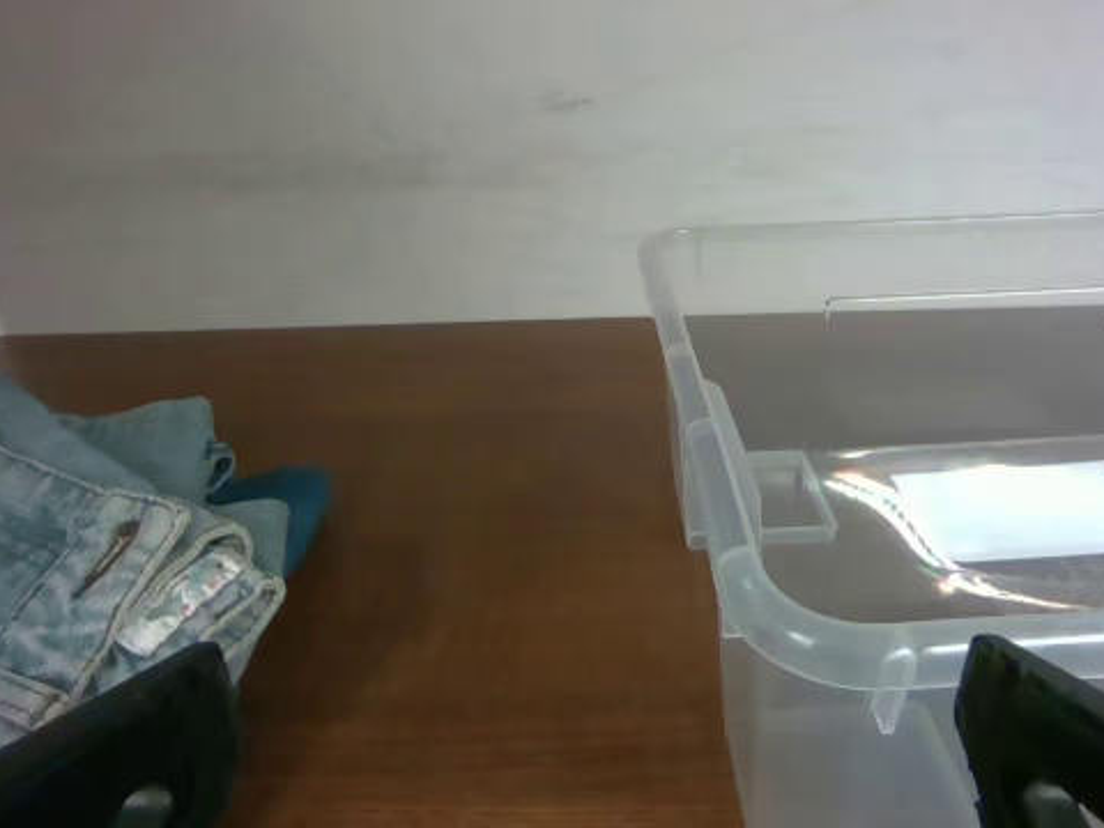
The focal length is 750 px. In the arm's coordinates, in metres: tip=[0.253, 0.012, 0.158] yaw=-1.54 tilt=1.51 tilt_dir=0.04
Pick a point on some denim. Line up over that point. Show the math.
Denim: at (44, 539)
Going straight down, the gripper lands: below the picture
Offset right in the picture ~ -0.208 m
Offset up in the picture ~ 0.144 m
Picture right, in the arm's axes = (cos(yaw), sin(yaw)) = (cos(-1.54), sin(-1.54)) = (0.031, -1.000)
Picture up, in the arm's axes = (-sin(yaw), cos(yaw)) = (1.000, 0.031)
Move = offset right * picture right + offset up * picture up = -0.208 * (0.031, -1.000) + 0.144 * (1.000, 0.031) = (0.138, 0.212) m
Target = tip + move = (0.253, 0.012) + (0.138, 0.212) = (0.391, 0.224) m
Length of the move = sqrt(0.138**2 + 0.212**2) = 0.253 m
Lined up before the move (within 0.02 m)? 0.253 >= 0.02, so no
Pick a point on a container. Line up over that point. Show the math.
Container: at (1006, 401)
Going straight down, the gripper lands: below the picture
Offset right in the picture ~ 0.223 m
Offset up in the picture ~ 0.306 m
Picture right, in the arm's axes = (cos(yaw), sin(yaw)) = (cos(-1.54), sin(-1.54)) = (0.031, -1.000)
Picture up, in the arm's axes = (-sin(yaw), cos(yaw)) = (1.000, 0.031)
Move = offset right * picture right + offset up * picture up = 0.223 * (0.031, -1.000) + 0.306 * (1.000, 0.031) = (0.313, -0.214) m
Target = tip + move = (0.253, 0.012) + (0.313, -0.214) = (0.566, -0.202) m
Length of the move = sqrt(0.313**2 + (-0.214)**2) = 0.379 m
Lined up before the move (within 0.02 m)? 0.379 >= 0.02, so no
